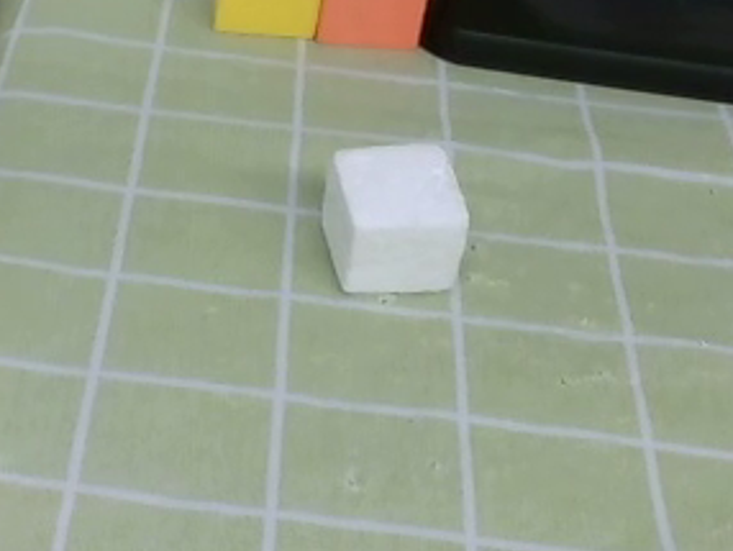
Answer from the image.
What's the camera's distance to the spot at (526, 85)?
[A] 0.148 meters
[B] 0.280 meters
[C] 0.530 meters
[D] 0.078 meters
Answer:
[C] 0.530 meters
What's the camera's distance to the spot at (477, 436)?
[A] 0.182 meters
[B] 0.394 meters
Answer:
[B] 0.394 meters
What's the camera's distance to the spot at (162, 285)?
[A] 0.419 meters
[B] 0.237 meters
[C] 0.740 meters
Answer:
[A] 0.419 meters
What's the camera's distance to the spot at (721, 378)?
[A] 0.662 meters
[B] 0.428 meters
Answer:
[B] 0.428 meters
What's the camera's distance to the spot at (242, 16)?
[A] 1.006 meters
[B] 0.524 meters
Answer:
[B] 0.524 meters
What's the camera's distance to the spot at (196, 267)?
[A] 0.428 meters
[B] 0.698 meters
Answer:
[A] 0.428 meters
